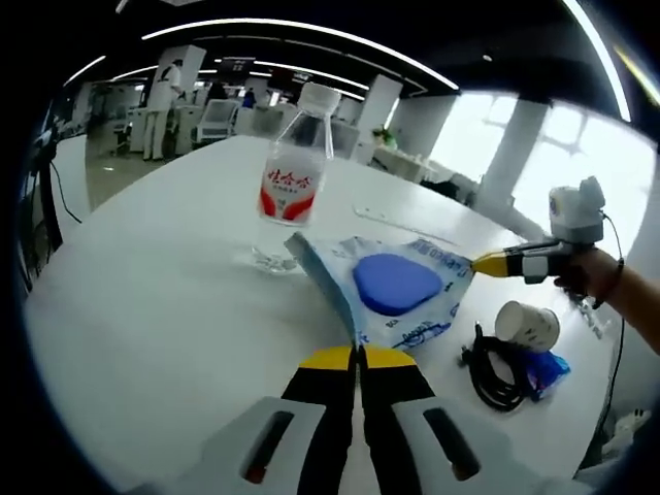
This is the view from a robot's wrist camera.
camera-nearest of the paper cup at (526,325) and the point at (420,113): paper cup at (526,325)
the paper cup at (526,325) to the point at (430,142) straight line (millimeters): 4985
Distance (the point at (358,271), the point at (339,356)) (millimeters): 109
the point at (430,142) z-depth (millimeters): 4193
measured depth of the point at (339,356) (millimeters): 97
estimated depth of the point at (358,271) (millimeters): 200
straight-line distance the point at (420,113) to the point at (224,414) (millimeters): 6133
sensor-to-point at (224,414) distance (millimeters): 92
